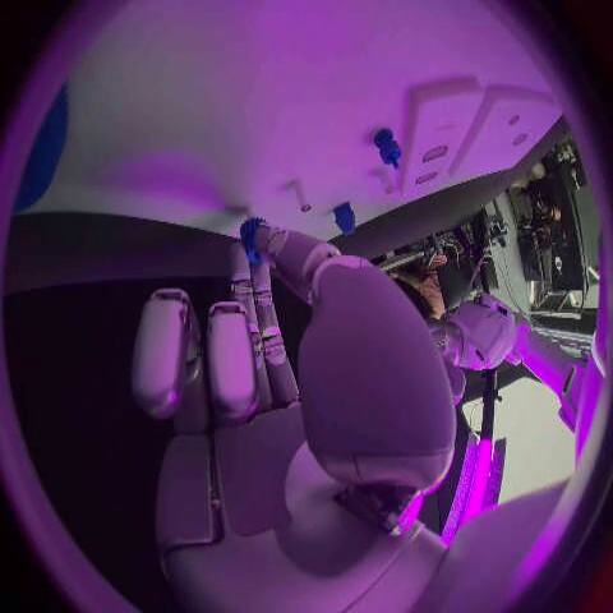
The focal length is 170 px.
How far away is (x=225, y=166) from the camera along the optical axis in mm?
80

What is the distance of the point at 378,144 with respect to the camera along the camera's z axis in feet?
0.290

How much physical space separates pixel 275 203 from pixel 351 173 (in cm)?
6.5

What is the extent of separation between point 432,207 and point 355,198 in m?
0.189

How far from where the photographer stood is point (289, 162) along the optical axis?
0.311 feet

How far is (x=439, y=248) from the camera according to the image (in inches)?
40.26

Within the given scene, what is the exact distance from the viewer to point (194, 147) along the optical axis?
60 mm

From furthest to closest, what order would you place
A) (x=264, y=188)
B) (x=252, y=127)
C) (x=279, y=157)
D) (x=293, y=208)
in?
(x=293, y=208)
(x=264, y=188)
(x=279, y=157)
(x=252, y=127)

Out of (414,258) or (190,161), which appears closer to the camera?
(190,161)

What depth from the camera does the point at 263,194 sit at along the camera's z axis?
116 mm

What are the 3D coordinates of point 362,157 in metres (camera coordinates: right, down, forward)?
(0.044, -0.088, 0.104)

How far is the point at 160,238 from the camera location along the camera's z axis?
4.51 inches

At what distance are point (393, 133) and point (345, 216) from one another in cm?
8.4

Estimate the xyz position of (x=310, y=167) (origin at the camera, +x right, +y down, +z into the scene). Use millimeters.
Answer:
(7, -77, 104)

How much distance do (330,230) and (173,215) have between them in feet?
0.598

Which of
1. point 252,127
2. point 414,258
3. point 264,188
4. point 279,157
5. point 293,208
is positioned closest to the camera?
point 252,127

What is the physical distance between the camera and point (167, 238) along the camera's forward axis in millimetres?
121

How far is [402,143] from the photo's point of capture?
9.2cm

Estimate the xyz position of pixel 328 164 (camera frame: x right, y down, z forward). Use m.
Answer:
(0.019, -0.080, 0.105)

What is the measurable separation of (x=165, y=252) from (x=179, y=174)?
0.098m

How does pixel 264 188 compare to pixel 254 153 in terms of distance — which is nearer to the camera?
pixel 254 153

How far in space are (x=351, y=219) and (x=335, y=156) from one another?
0.071 meters

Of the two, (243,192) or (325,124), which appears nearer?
(325,124)
